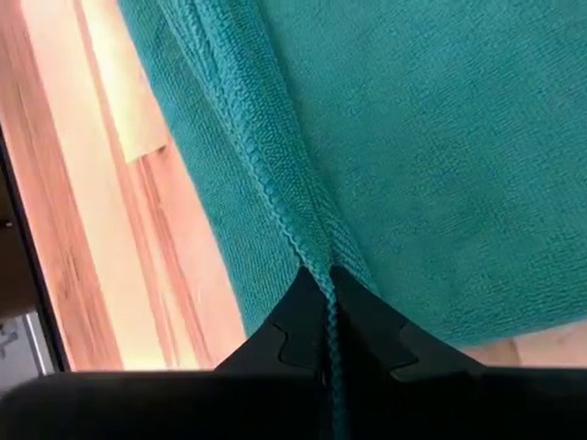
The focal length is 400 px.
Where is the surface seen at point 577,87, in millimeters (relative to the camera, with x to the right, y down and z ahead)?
(64, -30, 89)

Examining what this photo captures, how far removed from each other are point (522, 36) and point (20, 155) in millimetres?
240

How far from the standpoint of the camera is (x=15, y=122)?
0.214 m

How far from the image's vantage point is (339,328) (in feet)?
0.278

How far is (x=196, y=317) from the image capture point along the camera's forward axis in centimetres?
16.7

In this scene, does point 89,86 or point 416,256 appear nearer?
point 416,256

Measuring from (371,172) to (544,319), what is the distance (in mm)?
58

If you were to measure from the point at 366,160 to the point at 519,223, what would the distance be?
0.043 metres

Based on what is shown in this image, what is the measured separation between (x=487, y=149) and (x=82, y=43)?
173 mm

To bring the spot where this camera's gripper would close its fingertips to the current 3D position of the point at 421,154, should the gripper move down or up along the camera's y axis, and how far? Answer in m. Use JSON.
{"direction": "up", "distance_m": 0.037}

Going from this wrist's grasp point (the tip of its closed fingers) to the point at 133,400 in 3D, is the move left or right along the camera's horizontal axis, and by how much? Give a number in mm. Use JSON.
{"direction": "left", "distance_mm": 24}

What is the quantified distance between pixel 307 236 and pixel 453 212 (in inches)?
1.57

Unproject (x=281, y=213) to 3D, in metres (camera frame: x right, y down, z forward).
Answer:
(-0.003, -0.002, 0.113)

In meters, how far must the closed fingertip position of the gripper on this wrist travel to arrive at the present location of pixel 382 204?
0.029

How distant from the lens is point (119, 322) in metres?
0.194

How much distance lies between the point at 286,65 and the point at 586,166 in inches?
3.37

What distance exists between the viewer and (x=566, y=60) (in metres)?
0.090

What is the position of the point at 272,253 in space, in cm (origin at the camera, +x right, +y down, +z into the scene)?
(-0.7, 1.1, 13.7)

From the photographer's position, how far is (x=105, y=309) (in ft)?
0.651

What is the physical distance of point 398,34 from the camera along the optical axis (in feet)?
0.353

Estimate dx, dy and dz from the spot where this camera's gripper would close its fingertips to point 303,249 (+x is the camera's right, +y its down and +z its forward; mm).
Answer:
(-7, -11, 1)

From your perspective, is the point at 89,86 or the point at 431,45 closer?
the point at 431,45

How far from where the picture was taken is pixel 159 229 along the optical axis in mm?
170

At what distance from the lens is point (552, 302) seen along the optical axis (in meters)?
0.097

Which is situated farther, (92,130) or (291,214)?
(92,130)
